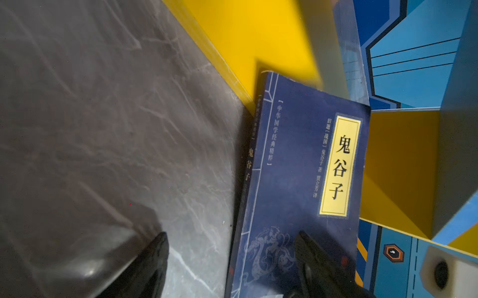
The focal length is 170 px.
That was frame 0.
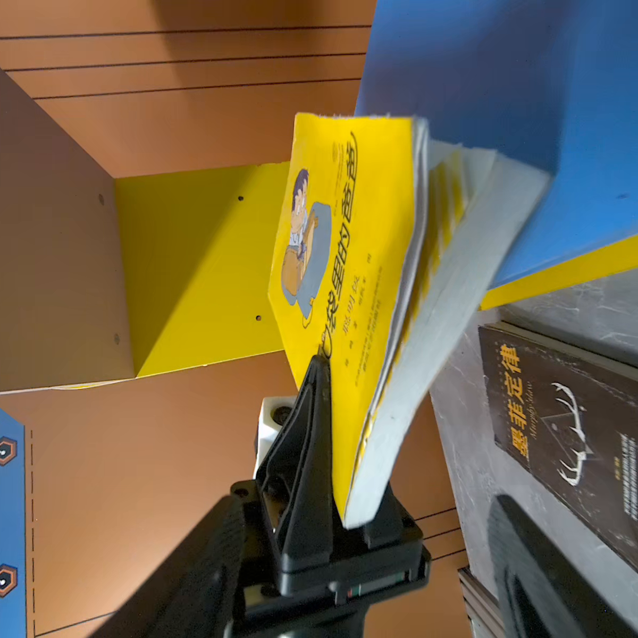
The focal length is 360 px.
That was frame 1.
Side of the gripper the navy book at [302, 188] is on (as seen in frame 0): right
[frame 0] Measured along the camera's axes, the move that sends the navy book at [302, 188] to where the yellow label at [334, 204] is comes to 4cm right, 2cm down and 1cm forward.
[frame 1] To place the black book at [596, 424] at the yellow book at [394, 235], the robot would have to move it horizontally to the left in the image.
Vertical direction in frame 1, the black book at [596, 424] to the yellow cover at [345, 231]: up.
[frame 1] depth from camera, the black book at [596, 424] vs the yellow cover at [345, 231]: farther
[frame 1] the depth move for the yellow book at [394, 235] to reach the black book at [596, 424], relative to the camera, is farther
